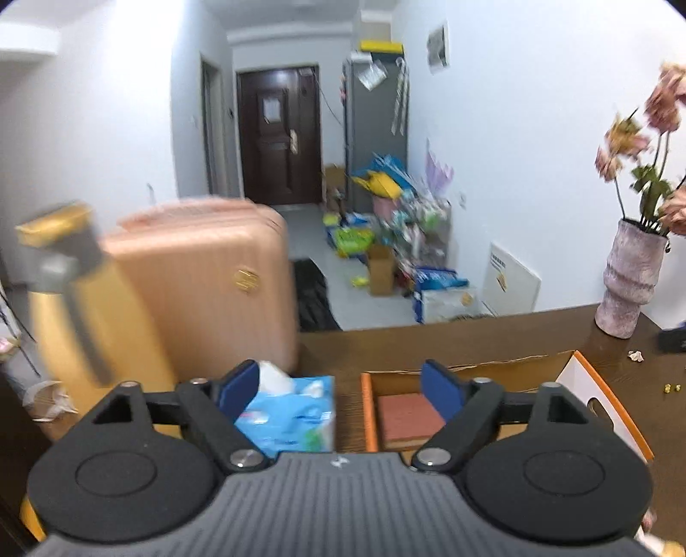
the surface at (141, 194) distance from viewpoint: 2.2 m
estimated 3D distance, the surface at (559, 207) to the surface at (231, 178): 3.9 m
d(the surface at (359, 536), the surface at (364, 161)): 3.0 m
